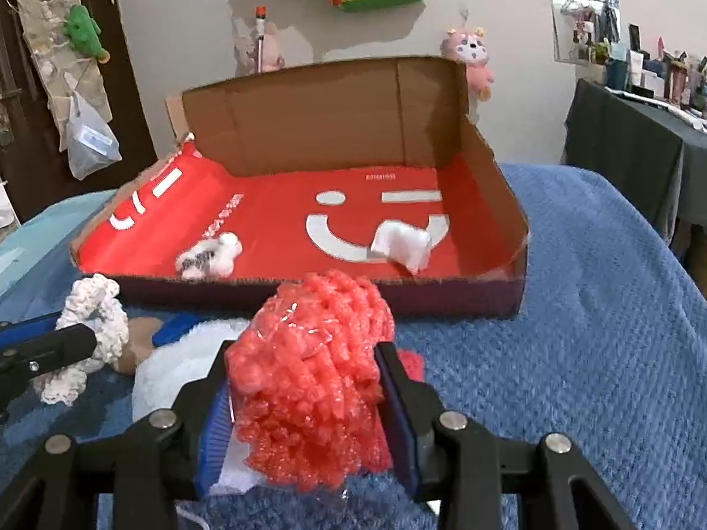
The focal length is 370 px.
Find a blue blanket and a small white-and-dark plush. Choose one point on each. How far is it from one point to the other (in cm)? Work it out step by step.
Blue blanket: pixel (574, 382), depth ≈ 16.4 cm
Small white-and-dark plush: pixel (210, 256), depth ≈ 30.5 cm
Difference in the image plane ≈ 25.1 cm
Depth difference = 30.5 - 16.4 = 14.1 cm
Straight-line distance = √(difference in the image plane² + depth difference²) = √(25.1² + 14.1²) = 28.8 cm
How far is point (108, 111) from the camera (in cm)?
128.3
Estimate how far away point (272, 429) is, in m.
0.096
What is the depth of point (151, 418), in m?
0.079
